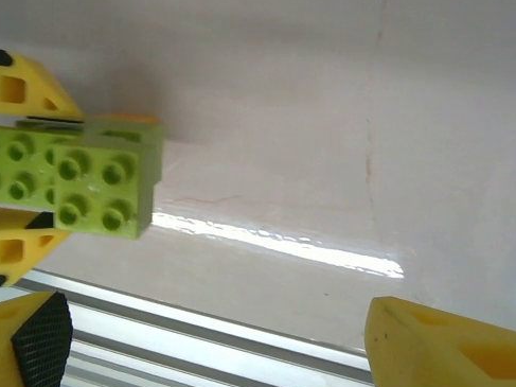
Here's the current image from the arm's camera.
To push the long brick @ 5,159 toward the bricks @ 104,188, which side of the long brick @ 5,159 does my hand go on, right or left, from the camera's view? left
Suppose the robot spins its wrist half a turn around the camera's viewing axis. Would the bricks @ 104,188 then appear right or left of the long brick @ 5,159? left
